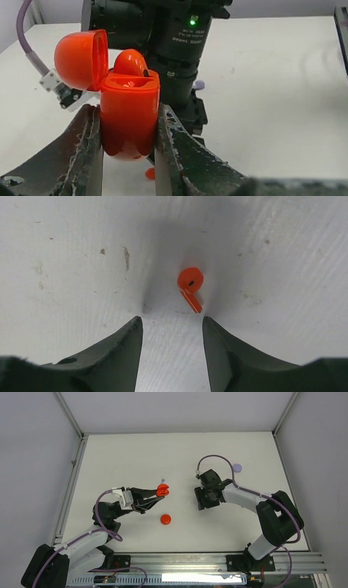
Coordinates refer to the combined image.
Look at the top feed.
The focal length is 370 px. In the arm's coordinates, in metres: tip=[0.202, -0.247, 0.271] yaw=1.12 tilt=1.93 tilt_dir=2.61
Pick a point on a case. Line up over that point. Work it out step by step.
Case: at (130, 111)
Spot straight below the gripper: (130, 113)
Offset right in the picture: about 0.004 m
Offset up in the picture: about -0.024 m
Picture right, in the arm's axes = (cos(yaw), sin(yaw)) = (cos(1.12), sin(1.12)) = (0.436, 0.900)
Picture up, in the arm's axes = (-sin(yaw), cos(yaw)) = (-0.900, 0.436)
Move = offset right * picture right + offset up * picture up = 0.004 * (0.436, 0.900) + (-0.024) * (-0.900, 0.436) = (0.023, -0.007) m
New position = tip + move = (0.202, -0.247) + (0.023, -0.007) = (0.225, -0.254) m
Distance to move = sqrt(0.023^2 + (-0.007)^2) = 0.024 m
Lined up already (within 0.02 m)? 0.024 >= 0.02, so no
